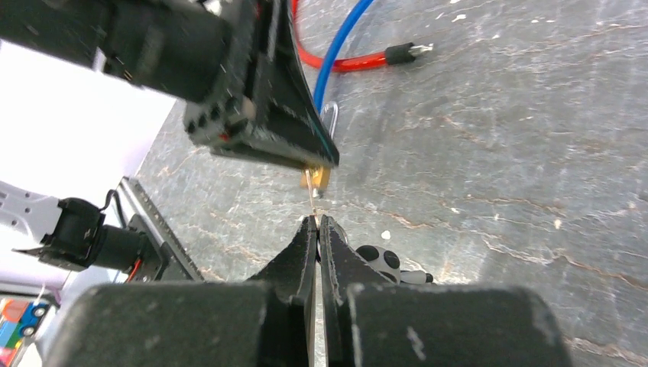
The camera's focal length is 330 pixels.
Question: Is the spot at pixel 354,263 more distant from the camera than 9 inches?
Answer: No

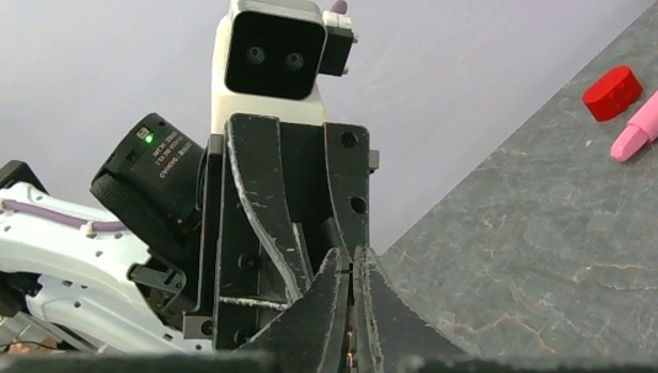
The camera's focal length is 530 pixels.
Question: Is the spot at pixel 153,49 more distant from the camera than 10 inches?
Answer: Yes

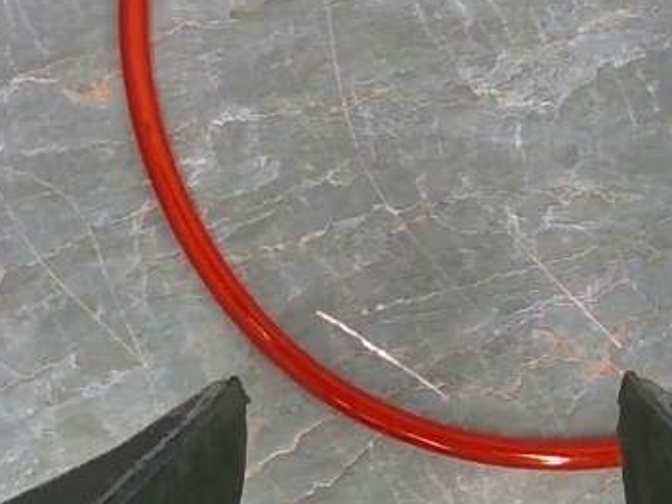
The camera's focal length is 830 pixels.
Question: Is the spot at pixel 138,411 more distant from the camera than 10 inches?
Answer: Yes

